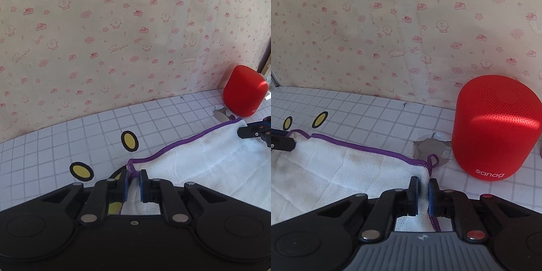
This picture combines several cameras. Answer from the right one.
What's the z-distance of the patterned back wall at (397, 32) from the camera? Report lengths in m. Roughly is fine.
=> Estimated at 0.16 m.
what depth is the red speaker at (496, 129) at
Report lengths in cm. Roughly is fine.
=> Maybe 11 cm.
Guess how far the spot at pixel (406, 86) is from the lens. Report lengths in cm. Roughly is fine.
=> The spot at pixel (406, 86) sits about 22 cm away.
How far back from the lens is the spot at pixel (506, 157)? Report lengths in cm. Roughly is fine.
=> Roughly 12 cm.
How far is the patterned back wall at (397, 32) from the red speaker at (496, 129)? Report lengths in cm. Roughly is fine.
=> approx 13 cm
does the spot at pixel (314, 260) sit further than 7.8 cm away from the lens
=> no
